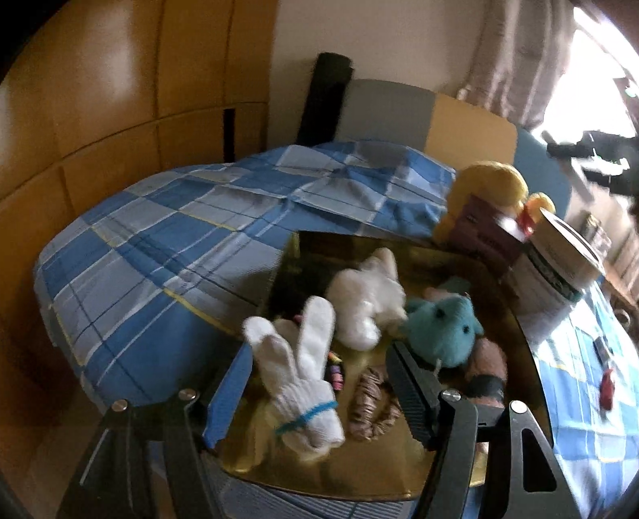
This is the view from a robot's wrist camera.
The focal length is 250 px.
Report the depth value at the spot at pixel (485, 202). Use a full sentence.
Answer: The distance from the camera to the spot at pixel (485, 202) comes out to 28.9 cm.
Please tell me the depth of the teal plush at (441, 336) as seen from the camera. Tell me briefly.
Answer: The depth of the teal plush at (441, 336) is 19.3 cm.
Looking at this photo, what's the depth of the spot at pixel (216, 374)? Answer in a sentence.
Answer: The spot at pixel (216, 374) has a depth from the camera of 7.9 cm.
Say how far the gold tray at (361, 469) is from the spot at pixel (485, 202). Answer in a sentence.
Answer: The gold tray at (361, 469) and the spot at pixel (485, 202) are 35.3 cm apart.
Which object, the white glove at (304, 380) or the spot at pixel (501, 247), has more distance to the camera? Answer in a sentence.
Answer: Of the two, the white glove at (304, 380) and the spot at pixel (501, 247), the farther is the spot at pixel (501, 247).
